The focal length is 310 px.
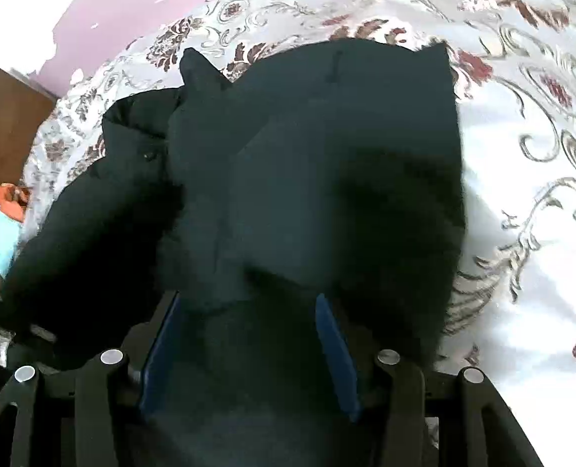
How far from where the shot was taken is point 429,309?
0.13 m

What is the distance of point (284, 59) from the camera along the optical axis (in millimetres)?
210

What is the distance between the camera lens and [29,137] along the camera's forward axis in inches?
37.03

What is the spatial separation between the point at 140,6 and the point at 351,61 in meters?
1.04

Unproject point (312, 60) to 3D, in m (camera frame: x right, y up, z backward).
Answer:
(0.020, 0.121, -0.193)

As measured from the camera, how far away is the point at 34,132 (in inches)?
38.02

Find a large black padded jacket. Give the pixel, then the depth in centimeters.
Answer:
(320,162), 16.1 centimeters

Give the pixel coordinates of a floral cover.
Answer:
[544, 93]

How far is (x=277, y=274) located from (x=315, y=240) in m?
0.03

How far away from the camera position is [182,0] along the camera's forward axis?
2.519 ft

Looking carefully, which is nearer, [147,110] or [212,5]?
[147,110]

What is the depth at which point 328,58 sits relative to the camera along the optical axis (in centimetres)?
18.5

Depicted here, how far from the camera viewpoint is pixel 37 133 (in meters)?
0.94

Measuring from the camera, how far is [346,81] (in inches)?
6.82

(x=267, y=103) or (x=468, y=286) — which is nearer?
(x=468, y=286)

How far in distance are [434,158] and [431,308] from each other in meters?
0.07

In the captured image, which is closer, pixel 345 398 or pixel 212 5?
pixel 345 398

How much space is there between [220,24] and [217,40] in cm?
4.9

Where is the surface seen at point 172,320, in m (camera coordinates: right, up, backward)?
(-0.038, -0.030, -0.096)
